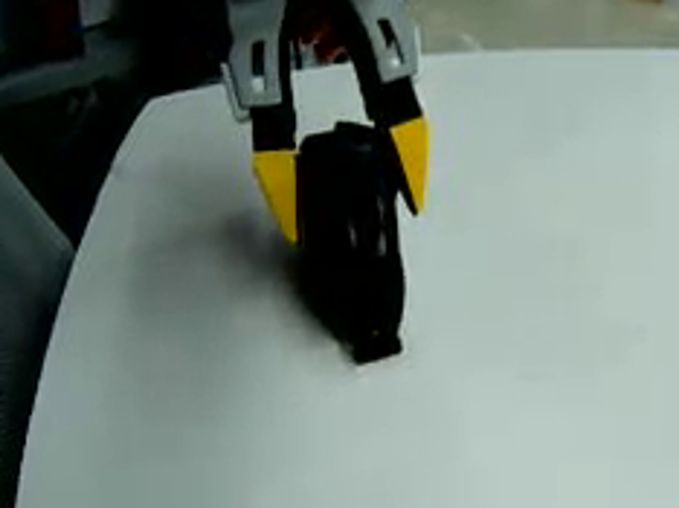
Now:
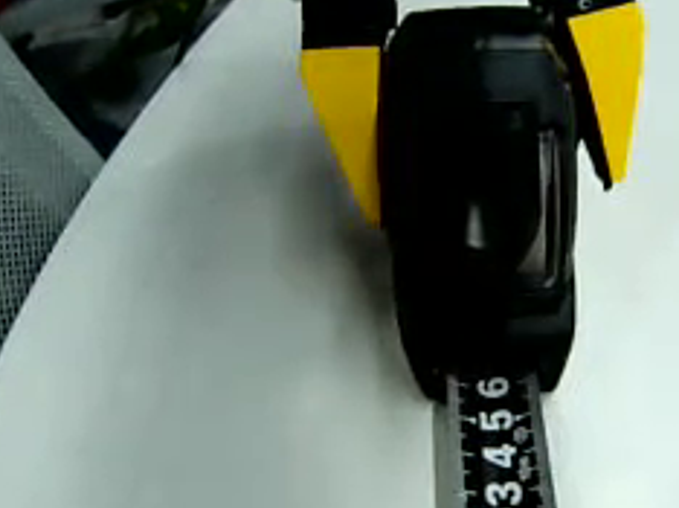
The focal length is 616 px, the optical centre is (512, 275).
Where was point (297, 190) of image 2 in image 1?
[221, 238]
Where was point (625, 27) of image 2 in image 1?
[419, 130]
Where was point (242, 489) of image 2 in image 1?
[239, 397]
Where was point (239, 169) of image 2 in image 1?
[185, 238]
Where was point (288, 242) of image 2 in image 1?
[232, 276]
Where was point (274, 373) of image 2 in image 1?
[244, 341]
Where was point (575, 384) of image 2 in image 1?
[412, 322]
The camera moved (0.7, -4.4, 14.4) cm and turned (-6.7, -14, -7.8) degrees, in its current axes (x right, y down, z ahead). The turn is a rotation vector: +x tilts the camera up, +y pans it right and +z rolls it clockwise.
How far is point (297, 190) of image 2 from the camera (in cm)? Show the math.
Match in image 1: (221, 238)
Lens distortion: too large to triangulate
Estimated depth ≈ 23.5 cm
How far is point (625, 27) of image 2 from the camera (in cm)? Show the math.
Match in image 1: (419, 130)
Lens distortion: too large to triangulate
Estimated depth ≈ 14.8 cm
